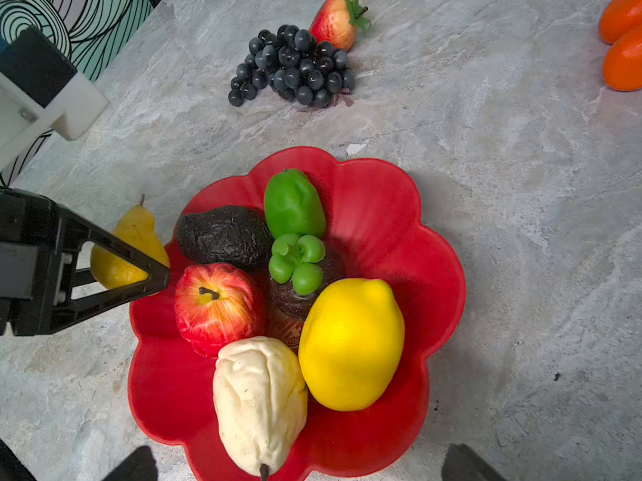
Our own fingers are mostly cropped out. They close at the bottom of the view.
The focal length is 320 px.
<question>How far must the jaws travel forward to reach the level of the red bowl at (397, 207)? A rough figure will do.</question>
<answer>18 centimetres</answer>
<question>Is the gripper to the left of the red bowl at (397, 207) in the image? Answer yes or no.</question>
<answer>yes</answer>
